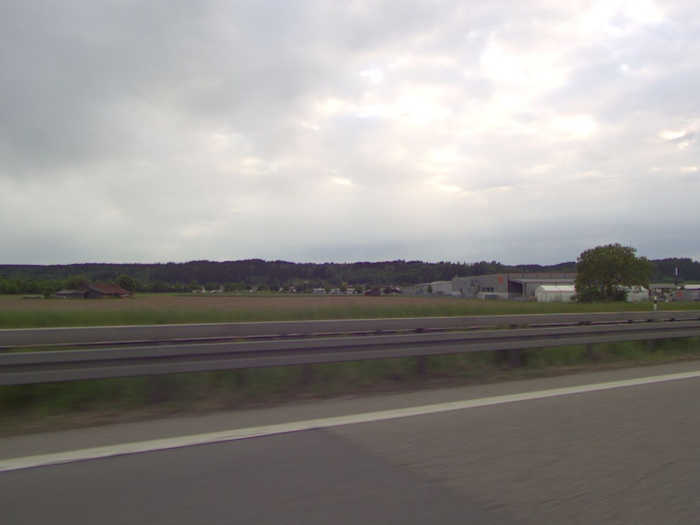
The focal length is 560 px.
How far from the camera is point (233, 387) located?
7.21m

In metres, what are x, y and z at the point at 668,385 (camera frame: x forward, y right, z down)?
(8.32, 4.70, 1.75)

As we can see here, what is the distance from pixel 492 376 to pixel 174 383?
4.66m

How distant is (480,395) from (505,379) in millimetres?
1244

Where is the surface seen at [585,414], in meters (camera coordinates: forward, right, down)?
(6.42, 2.69, 1.67)

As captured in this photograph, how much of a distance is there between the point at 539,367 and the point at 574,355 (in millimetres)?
1491

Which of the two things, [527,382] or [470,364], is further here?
[470,364]

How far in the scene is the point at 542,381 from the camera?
8.45 m

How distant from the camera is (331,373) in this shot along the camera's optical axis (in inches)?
307

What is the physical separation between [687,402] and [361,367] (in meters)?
4.38

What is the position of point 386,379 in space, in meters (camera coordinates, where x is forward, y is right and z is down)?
(8.16, 0.53, 1.63)

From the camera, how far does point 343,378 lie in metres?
7.86

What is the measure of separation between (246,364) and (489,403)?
300cm

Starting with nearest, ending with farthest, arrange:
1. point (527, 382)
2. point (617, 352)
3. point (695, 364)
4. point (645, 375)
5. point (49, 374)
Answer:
point (49, 374), point (527, 382), point (645, 375), point (695, 364), point (617, 352)

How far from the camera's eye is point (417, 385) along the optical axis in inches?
312

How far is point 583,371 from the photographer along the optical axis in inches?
371

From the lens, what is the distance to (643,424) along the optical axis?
598 cm

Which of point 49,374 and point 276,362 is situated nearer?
point 49,374

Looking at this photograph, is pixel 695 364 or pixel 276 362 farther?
pixel 695 364

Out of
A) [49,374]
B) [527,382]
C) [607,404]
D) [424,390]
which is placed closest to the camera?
[49,374]

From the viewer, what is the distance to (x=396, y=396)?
23.5 feet

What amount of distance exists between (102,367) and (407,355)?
404 cm

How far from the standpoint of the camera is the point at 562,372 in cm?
923
